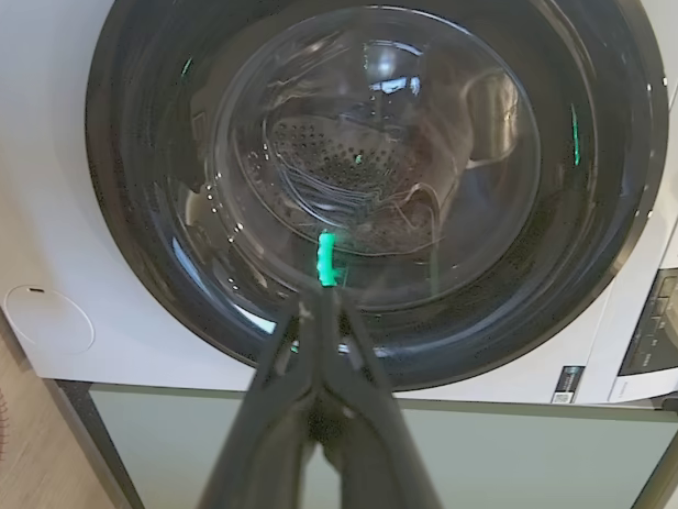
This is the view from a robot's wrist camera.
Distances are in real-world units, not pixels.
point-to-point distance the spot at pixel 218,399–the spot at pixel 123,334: 15 cm
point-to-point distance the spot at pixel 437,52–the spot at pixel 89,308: 46 cm
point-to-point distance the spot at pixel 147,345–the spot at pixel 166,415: 15 cm
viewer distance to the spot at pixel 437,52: 42 cm
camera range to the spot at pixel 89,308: 61 cm
